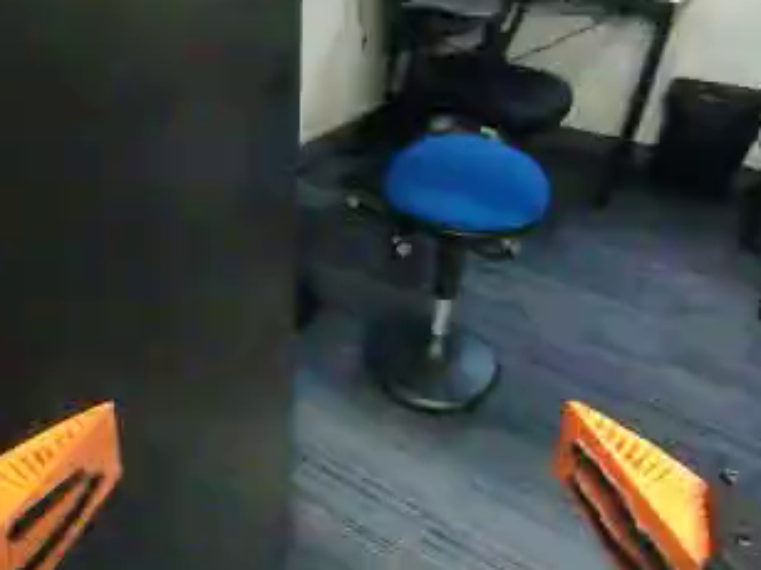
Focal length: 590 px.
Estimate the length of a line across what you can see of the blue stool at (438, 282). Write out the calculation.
Real span ≈ 61.3 cm
Opposite edges: (403, 401), (482, 138)
Apparent span = √((482 - 403)² + (401 - 138)²) = 275 px
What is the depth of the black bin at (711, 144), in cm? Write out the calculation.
Real span ≈ 44.2 cm
Opposite edges: (700, 195), (725, 84)
Apparent span = √((725 - 700)² + (195 - 84)²) = 114 px
Depth = focal length × real span / apparent span = 590 × 44.2 / 114 = 228.8 cm
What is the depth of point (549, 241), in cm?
209.5
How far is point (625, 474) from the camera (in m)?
0.14
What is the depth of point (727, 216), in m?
2.31
